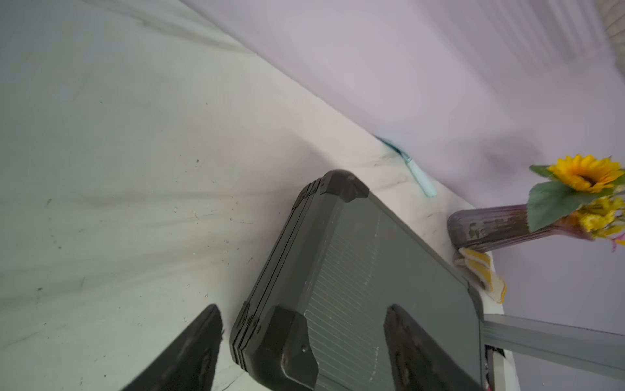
- You're trying to reach the black corner cap seen at (x=284, y=335). Move left or right? Use a full sentence.
- The black corner cap seen at (x=284, y=335) lies to the gripper's left.
- Quick check: fingertips to the black corner cap seen at (x=284, y=335), along the approach axis, how far? Use a full sentence.
- The along-axis distance from the fingertips to the black corner cap seen at (x=284, y=335) works out to 44 mm.
- Vertically, in the tool's frame, how far is it from the tool tip's line to the black corner cap seen at (x=284, y=335)? Use a full sentence.
- In the gripper's frame, the black corner cap seen at (x=284, y=335) sits relative to its pointing line, up or down, at 83 mm down.
